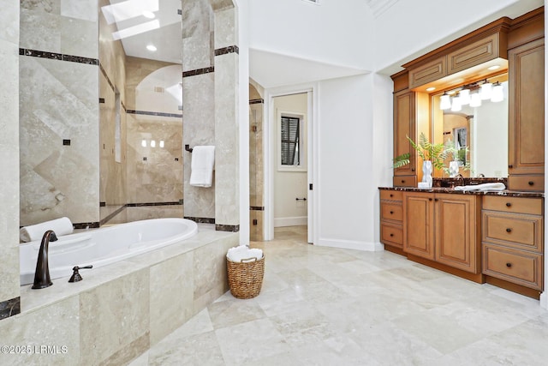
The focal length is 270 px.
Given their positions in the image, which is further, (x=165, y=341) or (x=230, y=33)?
(x=230, y=33)

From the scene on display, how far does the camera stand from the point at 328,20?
3439 millimetres

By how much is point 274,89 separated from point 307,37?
1098 millimetres

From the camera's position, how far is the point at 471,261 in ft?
8.43

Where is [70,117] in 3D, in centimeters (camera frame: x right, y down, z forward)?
(-181, -59, 244)

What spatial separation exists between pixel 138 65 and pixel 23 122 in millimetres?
2503

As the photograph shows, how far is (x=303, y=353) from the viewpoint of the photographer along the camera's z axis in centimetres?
154

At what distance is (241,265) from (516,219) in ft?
7.55

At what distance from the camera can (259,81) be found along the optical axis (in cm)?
401

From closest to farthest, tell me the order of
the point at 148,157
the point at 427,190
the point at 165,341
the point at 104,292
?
the point at 104,292 → the point at 165,341 → the point at 427,190 → the point at 148,157

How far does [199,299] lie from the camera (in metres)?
2.02

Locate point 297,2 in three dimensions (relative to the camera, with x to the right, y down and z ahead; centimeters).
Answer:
(28, -215, 327)

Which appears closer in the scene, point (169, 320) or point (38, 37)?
point (169, 320)

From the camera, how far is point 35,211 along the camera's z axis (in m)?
2.32

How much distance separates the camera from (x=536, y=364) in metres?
1.44

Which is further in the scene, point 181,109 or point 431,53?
point 181,109

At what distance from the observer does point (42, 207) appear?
2.34 meters

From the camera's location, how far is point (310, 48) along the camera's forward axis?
3.32 m

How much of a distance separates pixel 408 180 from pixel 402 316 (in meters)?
2.12

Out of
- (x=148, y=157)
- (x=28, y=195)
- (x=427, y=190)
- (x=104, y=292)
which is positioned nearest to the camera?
(x=104, y=292)

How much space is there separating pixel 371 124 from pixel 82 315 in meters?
3.54

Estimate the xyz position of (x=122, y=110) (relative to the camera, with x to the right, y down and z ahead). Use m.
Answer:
(-2.22, -1.07, 4.03)

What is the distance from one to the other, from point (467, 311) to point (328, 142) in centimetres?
260
